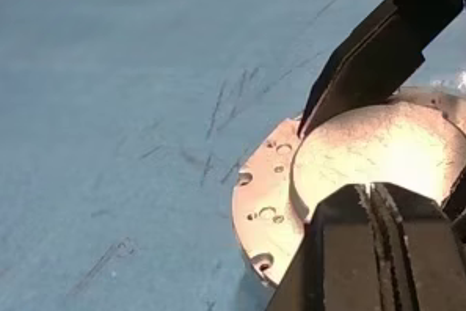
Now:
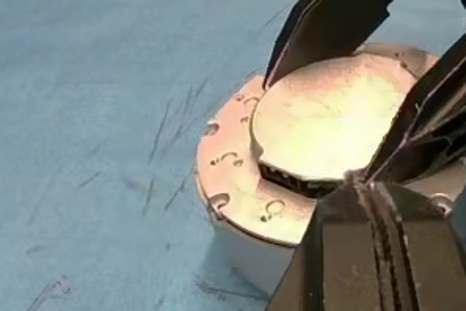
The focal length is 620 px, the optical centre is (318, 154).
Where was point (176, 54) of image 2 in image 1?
[231, 39]
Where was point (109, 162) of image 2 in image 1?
[168, 137]
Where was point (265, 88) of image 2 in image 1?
moved
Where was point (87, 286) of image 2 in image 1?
[150, 248]
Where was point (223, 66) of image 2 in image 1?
[276, 54]
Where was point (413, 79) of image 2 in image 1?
moved
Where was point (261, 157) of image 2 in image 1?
moved
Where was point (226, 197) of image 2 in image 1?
moved
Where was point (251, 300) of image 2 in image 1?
hidden
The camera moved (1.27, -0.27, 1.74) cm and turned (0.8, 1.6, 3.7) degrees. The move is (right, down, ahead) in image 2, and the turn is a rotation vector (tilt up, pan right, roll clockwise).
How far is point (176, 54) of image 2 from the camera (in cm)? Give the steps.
In image 1: (231, 39)
Lens distortion: small
With the camera's turn undone = (231, 39) rotated by (-0.8, -1.6, -3.7) degrees = (207, 54)
Disparity in x = 207 - 176 = 31 px
Pixels from centre = 207 - 318 = -111 px
Depth = (focal length × move right - pixels from centre × move ahead) / disparity = (620 × 1.27 - (-111) × 1.74) / 31 = (787.4 - (-193.14)) / 31 = 980.54 / 31 = 31.6 cm
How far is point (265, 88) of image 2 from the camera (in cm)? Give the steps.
In image 1: it moved, so can't triangulate
Estimated depth ≈ 21.1 cm
